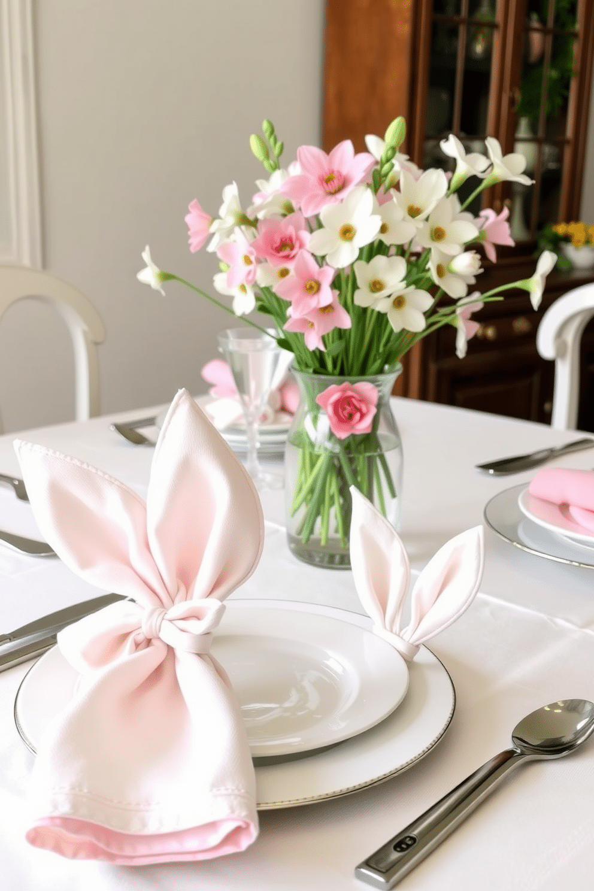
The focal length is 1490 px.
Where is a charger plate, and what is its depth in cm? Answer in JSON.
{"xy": [314, 764], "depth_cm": 102.1}
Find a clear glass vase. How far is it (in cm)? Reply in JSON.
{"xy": [338, 469], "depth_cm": 140.0}
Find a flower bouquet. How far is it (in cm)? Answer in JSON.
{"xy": [352, 299], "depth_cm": 135.3}
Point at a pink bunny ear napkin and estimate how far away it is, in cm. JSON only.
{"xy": [147, 654], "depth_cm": 105.6}
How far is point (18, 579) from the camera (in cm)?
135.8
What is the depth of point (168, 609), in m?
1.08
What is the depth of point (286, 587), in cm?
135.8
